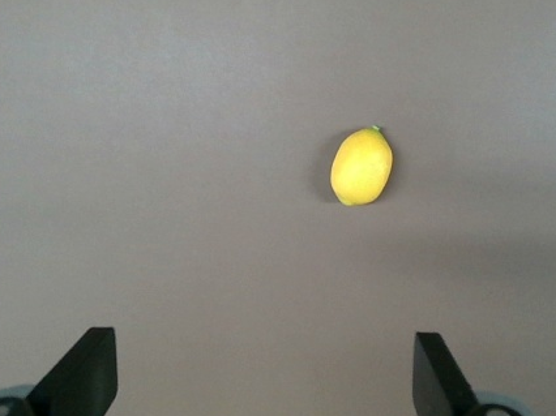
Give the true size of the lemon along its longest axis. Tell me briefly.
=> It's about 93 mm long.
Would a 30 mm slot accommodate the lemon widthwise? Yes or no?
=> no
